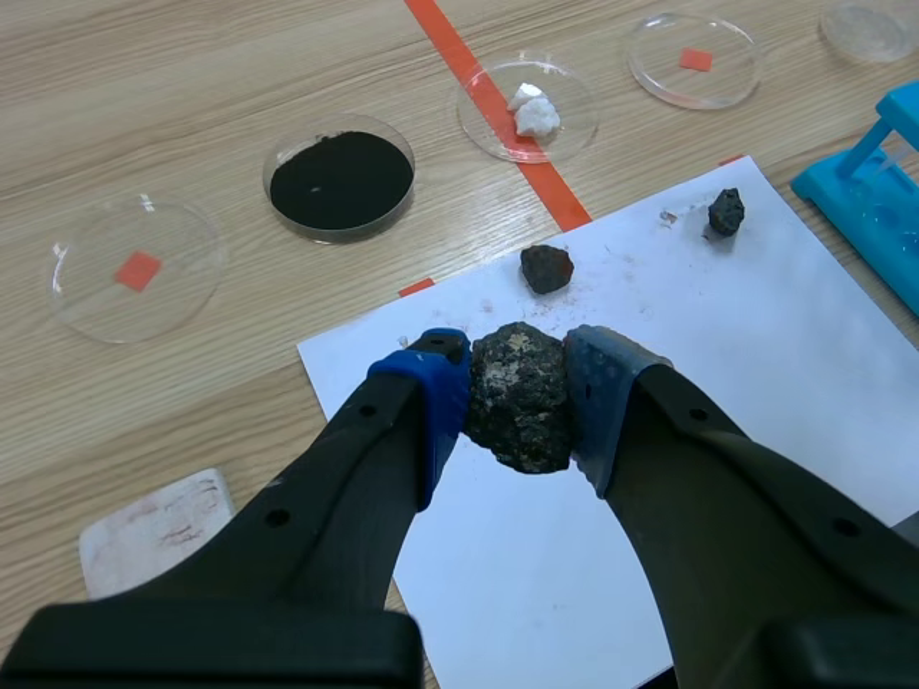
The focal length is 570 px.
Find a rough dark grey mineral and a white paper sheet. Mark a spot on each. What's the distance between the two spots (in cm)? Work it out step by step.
Rough dark grey mineral: pixel (519, 416), depth ≈ 12.9 cm
White paper sheet: pixel (521, 582), depth ≈ 24.2 cm
Offset in the image plane ≈ 8.4 cm
Depth offset = 24.2 − 12.9 = 11.3 cm
Total distance = √(offset in the image plane² + depth offset²) = √(8.4² + 11.3²) = 14.1 cm
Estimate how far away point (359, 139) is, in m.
0.34
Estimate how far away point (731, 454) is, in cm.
8.6
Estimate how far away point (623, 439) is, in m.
0.11
